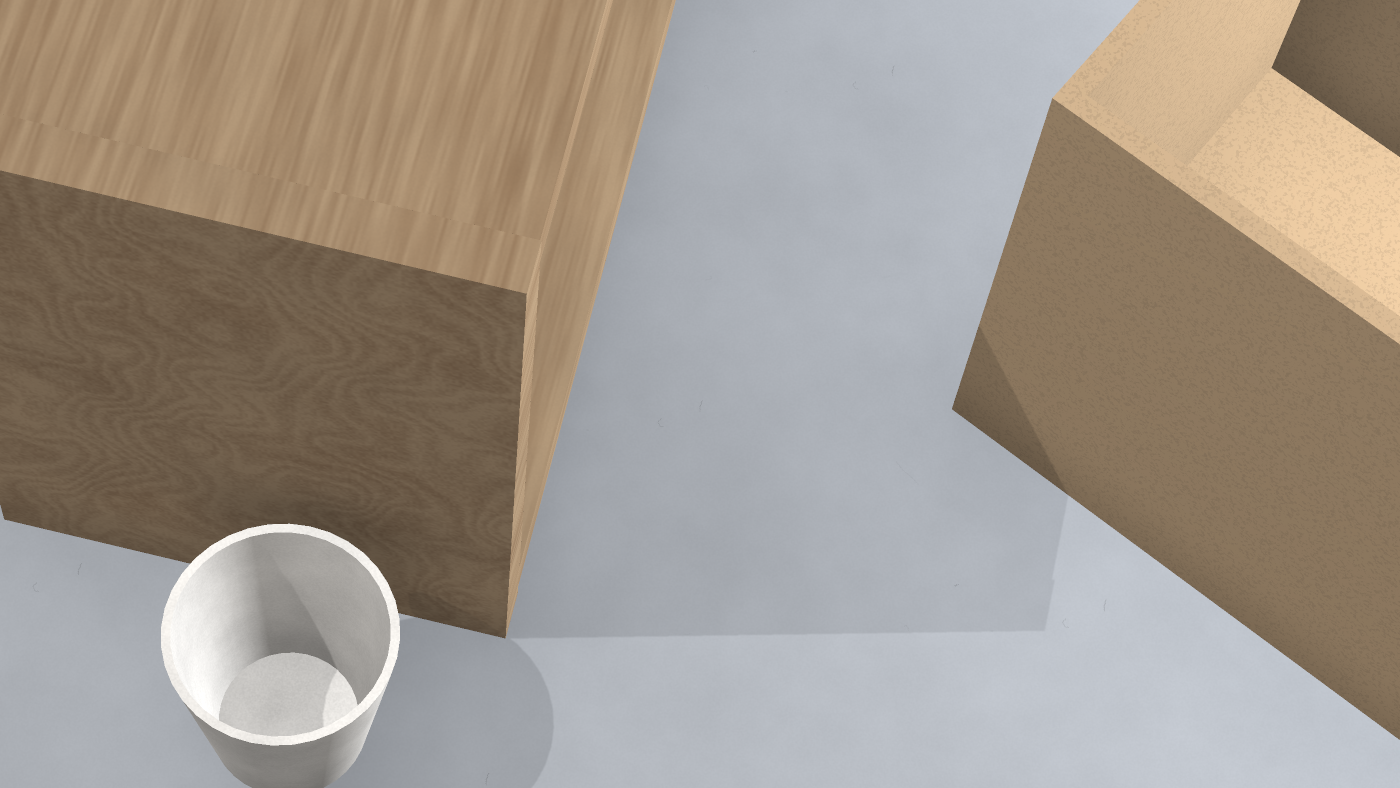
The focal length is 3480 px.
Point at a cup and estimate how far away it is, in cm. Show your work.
Location: (282, 652)
Opposite edges: (227, 768), (321, 530)
Size in pixels = √((321 - 227)² + (768 - 530)²) = 256 px
Real size ≈ 8.5 cm
Distance = focal length × real size / size in pixels = 3480 × 8.5 / 256 = 115.5 cm
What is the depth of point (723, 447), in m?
1.24
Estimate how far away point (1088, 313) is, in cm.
113.1
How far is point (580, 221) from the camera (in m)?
1.25
